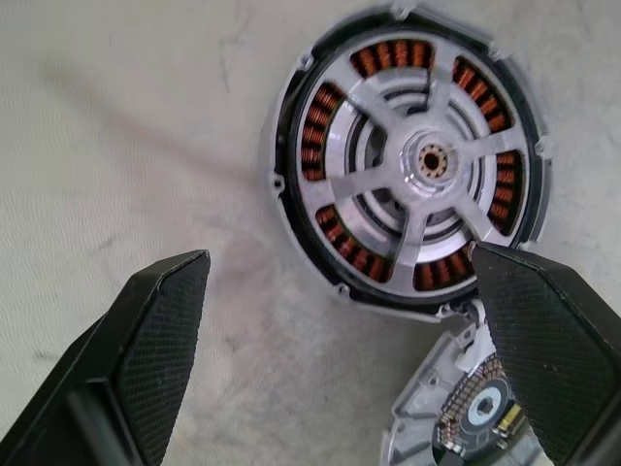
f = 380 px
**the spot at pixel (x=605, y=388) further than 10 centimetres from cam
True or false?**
false

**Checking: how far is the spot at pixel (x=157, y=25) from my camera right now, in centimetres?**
11.5 centimetres

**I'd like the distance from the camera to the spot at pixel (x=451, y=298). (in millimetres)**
134 millimetres

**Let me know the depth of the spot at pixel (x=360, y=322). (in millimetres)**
136 millimetres

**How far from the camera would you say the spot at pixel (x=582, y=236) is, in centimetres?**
16.5 centimetres

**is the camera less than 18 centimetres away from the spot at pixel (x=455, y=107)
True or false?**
true

